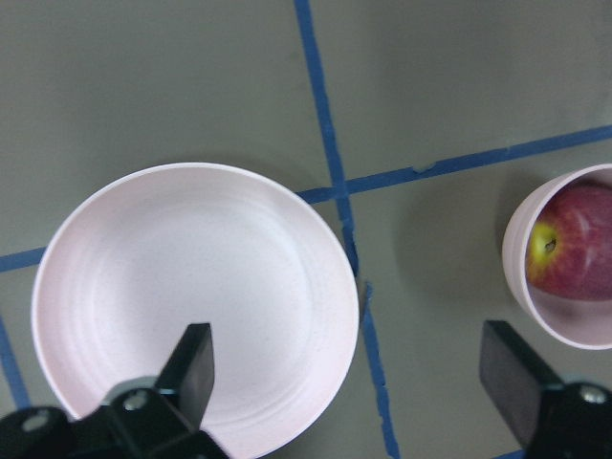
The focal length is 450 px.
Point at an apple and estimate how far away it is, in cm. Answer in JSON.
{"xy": [568, 263], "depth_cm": 27.8}
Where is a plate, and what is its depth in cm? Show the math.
Pixel: (175, 246)
Opposite edges: (41, 263), (354, 342)
Span in the image = √((354 − 41)² + (342 − 263)²) = 323 px
Physical span ≈ 19.7 cm
Depth = focal length × physical span ÷ span in the image = 450 × 19.7 ÷ 323 = 27.4 cm
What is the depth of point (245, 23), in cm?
28.7
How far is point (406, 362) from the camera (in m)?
0.332
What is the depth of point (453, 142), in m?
0.317
